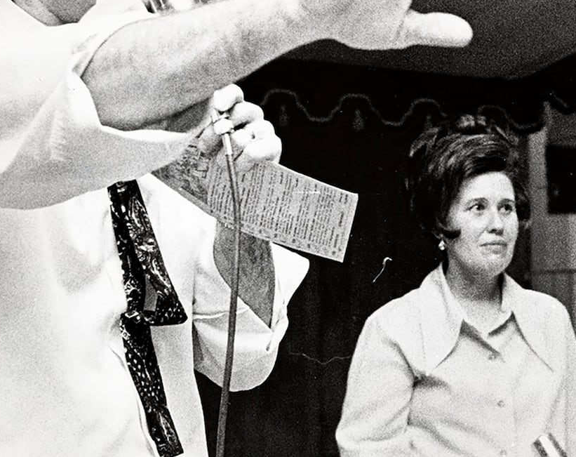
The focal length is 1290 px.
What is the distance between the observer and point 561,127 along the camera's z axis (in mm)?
2143

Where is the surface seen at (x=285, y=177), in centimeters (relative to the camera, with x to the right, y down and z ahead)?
(0, -6, 151)

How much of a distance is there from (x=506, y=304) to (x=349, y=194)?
1.33 ft

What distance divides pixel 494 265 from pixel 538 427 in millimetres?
274

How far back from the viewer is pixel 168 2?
1.34m

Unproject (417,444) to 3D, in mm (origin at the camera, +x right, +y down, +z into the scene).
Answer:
(203, 339, 2029)

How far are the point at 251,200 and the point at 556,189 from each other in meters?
0.83

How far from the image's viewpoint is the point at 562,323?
6.98 feet

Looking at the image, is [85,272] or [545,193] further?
[545,193]

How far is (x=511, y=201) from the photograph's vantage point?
2.08 metres

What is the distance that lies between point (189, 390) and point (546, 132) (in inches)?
33.8

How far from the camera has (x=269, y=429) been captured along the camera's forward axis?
6.43ft

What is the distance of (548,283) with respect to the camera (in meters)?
2.10

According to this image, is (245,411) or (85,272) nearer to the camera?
(85,272)

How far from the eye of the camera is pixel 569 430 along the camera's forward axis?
83.6 inches

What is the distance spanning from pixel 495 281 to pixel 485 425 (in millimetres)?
229

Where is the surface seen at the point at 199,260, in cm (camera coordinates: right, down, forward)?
(-11, 4, 164)

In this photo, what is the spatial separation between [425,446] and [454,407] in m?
0.08

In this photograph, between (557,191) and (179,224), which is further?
(557,191)

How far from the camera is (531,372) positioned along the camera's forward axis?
210 cm

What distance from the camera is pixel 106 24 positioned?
1.10 metres
